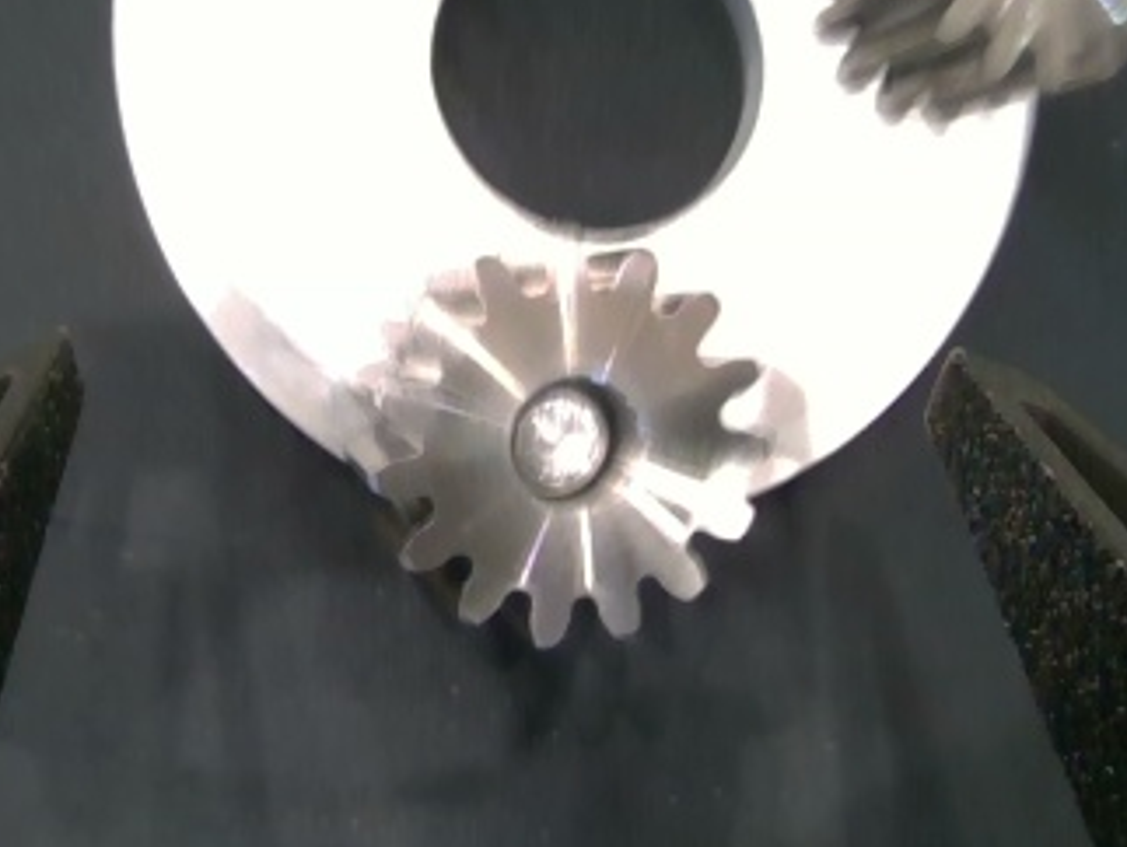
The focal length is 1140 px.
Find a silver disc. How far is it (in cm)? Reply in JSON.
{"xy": [316, 197], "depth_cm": 16.4}
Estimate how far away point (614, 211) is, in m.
0.176
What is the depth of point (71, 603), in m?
0.171
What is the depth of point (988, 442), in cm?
11.4
